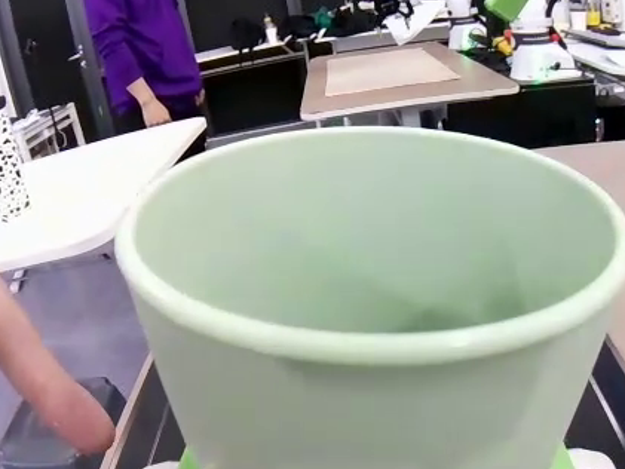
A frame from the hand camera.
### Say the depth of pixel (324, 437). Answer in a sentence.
That's 0.063 m.

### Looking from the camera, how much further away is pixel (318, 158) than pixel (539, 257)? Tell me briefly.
0.021 m behind.

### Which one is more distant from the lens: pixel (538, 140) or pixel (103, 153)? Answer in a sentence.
Pixel (538, 140) is more distant.

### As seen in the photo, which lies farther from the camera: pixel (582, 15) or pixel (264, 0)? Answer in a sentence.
Pixel (264, 0) is further away.

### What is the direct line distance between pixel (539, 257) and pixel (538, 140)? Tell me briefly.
Around 1.523 m, point to point.

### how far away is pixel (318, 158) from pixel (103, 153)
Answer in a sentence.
My estimate is 0.994 m.

